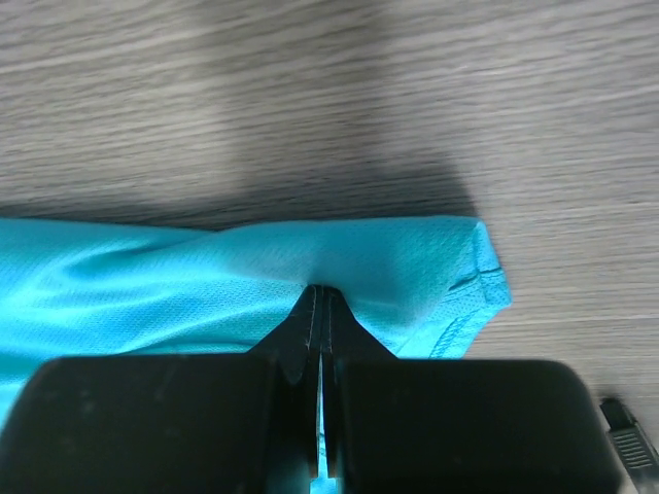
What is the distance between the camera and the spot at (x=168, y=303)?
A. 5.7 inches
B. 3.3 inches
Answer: A. 5.7 inches
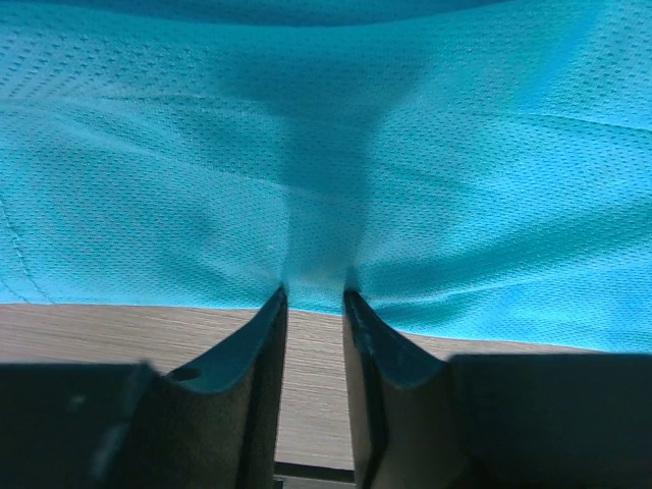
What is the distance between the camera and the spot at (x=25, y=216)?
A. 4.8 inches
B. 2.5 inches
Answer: A. 4.8 inches
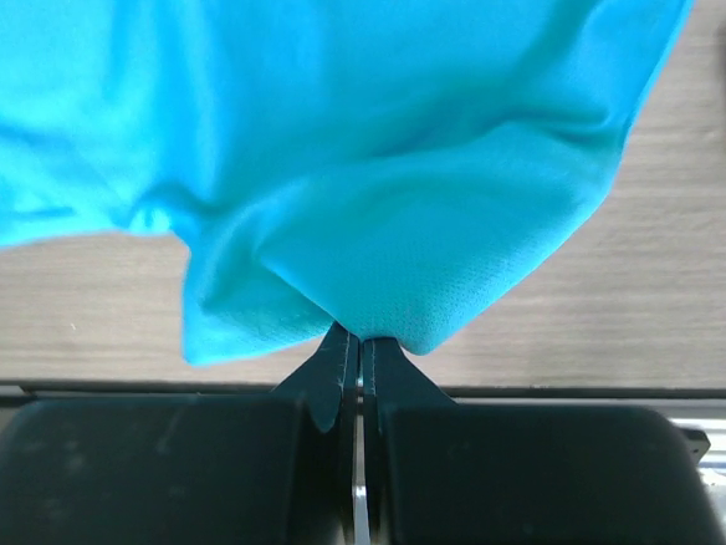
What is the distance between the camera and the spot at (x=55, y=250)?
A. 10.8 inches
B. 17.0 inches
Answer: A. 10.8 inches
